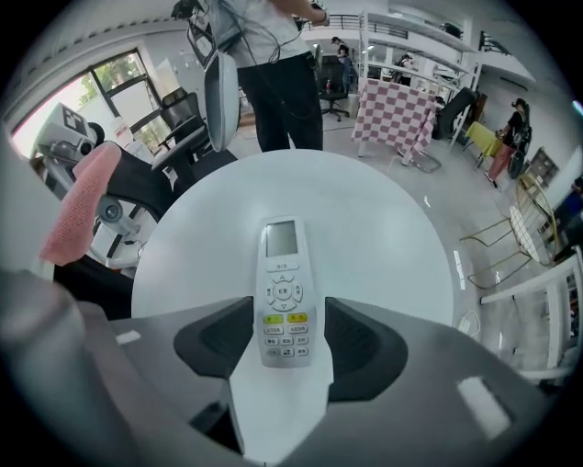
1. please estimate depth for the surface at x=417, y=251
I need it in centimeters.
Approximately 13.3 centimeters.
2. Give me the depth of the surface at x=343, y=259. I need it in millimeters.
Approximately 143 millimeters.
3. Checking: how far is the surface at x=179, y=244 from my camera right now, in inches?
Approximately 7.3 inches.
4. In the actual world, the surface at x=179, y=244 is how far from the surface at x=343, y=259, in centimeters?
Approximately 24.1 centimeters.
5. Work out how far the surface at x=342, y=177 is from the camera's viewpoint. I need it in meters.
Approximately 0.202 meters.
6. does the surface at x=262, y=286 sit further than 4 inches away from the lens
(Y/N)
Y.
